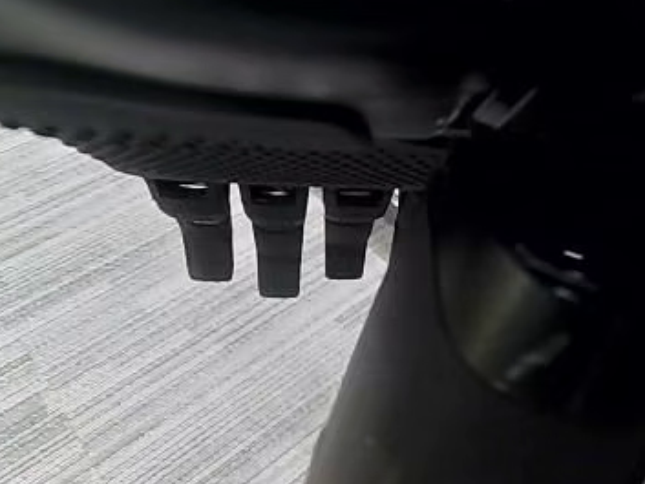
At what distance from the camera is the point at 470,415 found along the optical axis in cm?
6.1

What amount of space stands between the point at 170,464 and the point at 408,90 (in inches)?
23.59

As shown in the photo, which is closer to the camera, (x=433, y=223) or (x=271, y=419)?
(x=433, y=223)

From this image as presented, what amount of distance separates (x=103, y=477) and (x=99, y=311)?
0.664 ft

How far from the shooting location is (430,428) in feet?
0.208

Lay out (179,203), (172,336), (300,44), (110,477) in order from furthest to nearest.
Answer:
(172,336)
(110,477)
(179,203)
(300,44)

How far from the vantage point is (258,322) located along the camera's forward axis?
26.95 inches

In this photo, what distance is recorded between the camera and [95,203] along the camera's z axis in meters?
0.786

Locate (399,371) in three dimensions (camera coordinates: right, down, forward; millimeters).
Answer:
(9, 16, 66)

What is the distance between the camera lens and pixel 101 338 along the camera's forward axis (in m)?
0.660

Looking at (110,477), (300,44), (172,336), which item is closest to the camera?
(300,44)

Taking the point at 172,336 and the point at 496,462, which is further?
the point at 172,336

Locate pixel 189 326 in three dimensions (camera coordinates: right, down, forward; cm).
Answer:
(-16.3, 10.3, 67.6)

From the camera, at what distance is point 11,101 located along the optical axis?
5.7cm

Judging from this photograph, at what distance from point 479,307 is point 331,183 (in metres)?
0.027

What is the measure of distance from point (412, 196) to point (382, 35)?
0.077 feet

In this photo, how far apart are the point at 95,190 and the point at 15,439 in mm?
354

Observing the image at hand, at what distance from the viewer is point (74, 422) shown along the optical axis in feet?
1.957

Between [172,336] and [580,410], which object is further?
[172,336]

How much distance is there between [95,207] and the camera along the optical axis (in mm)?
783

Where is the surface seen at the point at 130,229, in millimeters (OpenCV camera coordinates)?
(-260, -16, 763)

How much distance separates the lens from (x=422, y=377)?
0.064 m

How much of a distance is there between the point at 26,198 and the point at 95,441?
377mm
